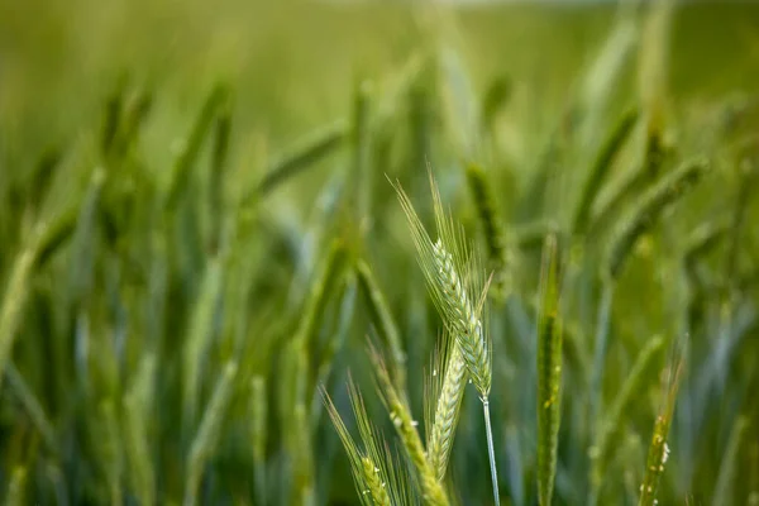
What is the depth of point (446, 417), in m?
1.22
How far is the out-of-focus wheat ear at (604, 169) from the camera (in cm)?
142.9
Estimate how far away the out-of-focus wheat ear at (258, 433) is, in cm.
143.0
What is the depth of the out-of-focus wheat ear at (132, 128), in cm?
155.4
